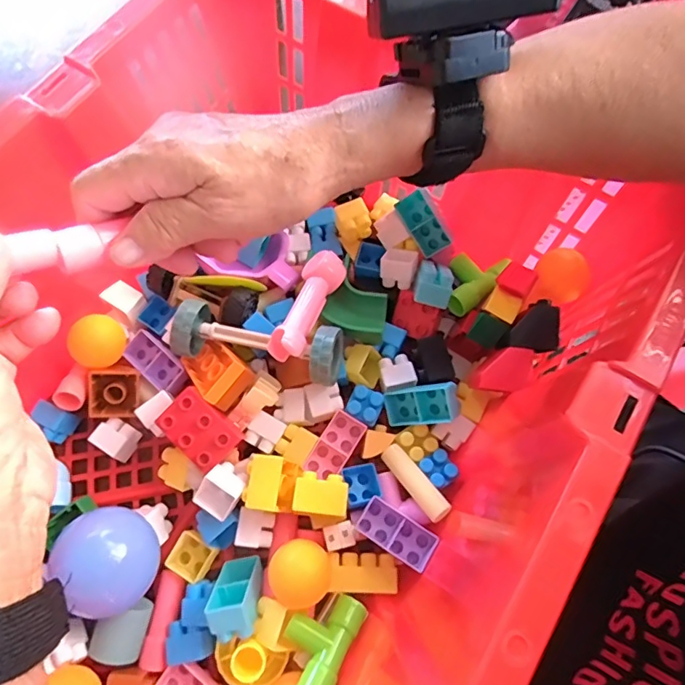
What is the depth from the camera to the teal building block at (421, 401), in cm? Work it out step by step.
Edge pixels: (384, 409), (458, 401)
Actual size across the view ≈ 5.0 cm
Size in pixels = √((458 - 384)² + (409 - 401)²) = 74 px
Focal length ≈ 510 px
Depth = focal length · actual size / size in pixels = 510 · 5.0 / 74 = 34.5 cm
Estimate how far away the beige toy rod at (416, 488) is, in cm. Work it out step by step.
Edge pixels: (387, 447), (443, 517)
Actual size across the view ≈ 5.9 cm
Size in pixels = √((443 - 387)² + (517 - 447)²) = 90 px
Depth = focal length · actual size / size in pixels = 510 · 5.9 / 90 = 33.4 cm
